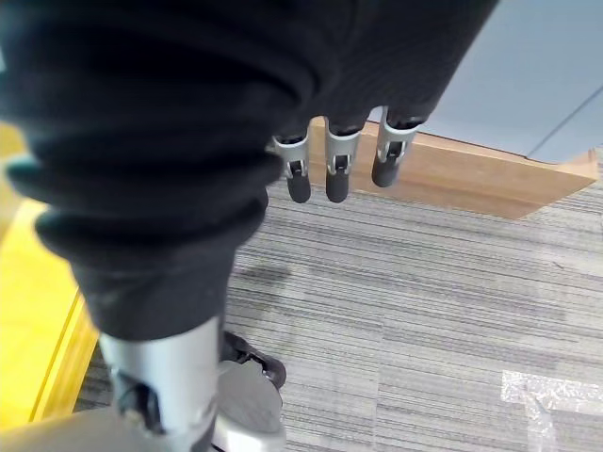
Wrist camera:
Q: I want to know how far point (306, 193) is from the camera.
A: 25.2 cm
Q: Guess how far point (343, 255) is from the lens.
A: 69.1 cm
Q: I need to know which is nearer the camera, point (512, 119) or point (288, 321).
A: Point (512, 119)
